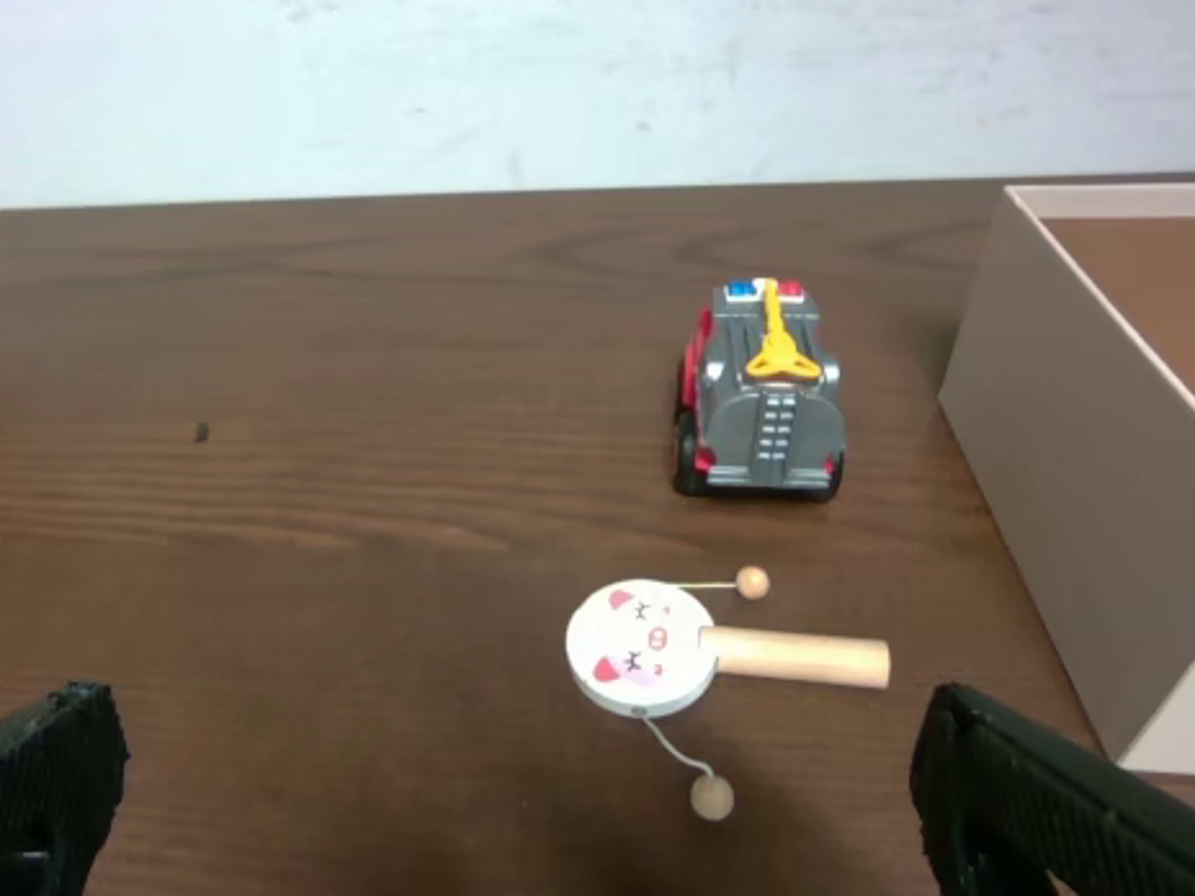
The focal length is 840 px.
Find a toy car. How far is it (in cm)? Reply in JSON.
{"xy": [763, 392], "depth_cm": 30.2}
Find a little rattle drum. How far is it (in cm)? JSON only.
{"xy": [647, 644], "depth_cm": 28.1}
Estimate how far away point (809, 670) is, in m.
0.270
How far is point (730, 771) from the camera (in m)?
0.252
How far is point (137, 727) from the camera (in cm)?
28.0
